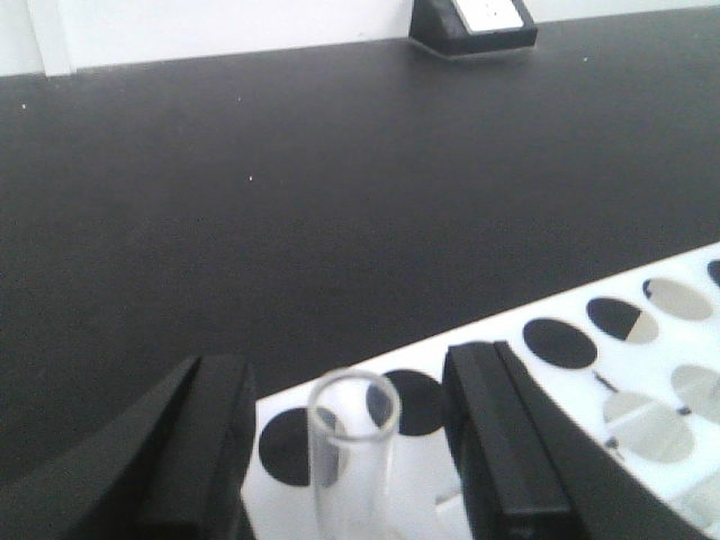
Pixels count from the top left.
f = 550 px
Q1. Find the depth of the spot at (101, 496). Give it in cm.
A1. Looks like 6.8 centimetres.

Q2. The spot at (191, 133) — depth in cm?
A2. 51.1 centimetres, roughly.

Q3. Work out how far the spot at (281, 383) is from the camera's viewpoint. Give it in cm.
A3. It's roughly 28.7 centimetres from the lens.

